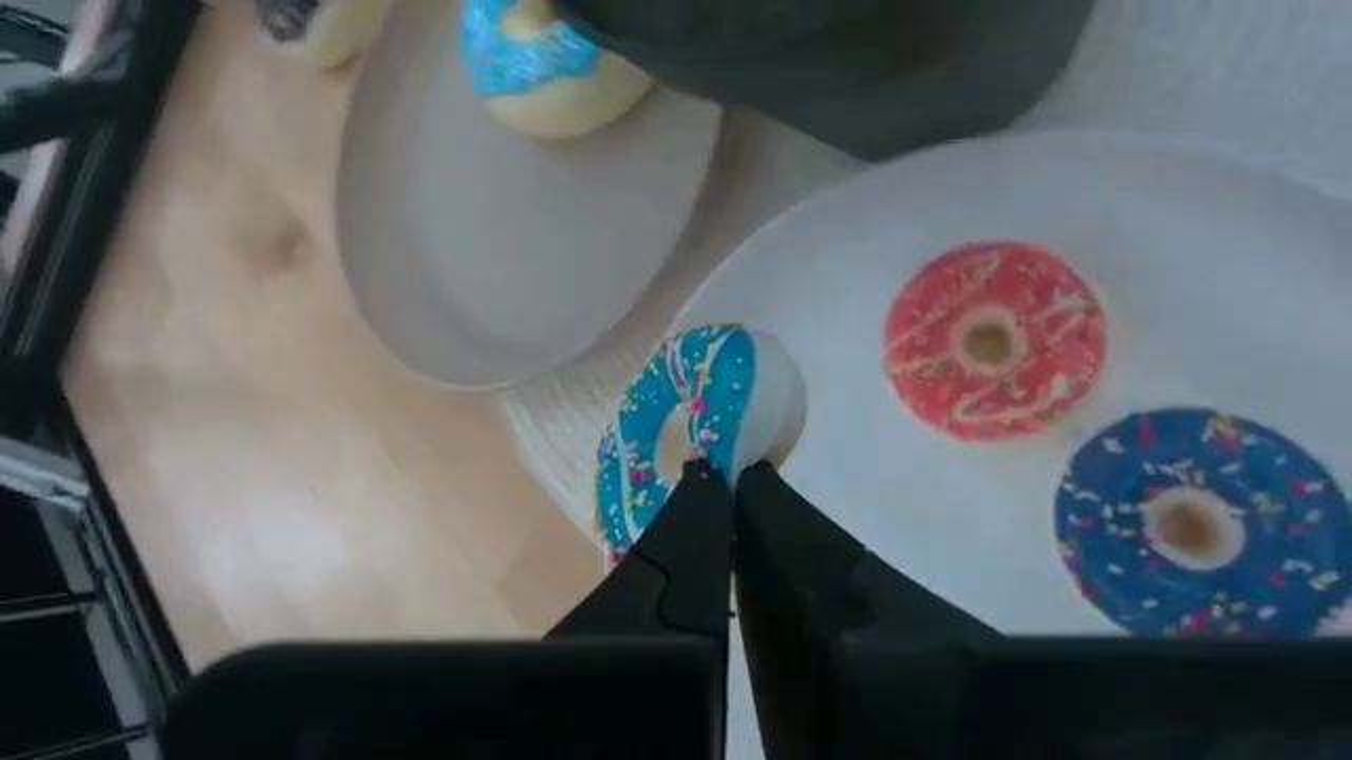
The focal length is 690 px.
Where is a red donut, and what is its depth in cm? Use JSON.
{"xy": [998, 330], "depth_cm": 15.2}
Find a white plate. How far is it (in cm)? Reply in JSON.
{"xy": [510, 233], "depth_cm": 26.1}
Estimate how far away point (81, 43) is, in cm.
44.5
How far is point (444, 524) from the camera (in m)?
0.270
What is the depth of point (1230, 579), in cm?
12.6
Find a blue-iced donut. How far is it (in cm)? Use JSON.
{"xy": [710, 404], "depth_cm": 10.9}
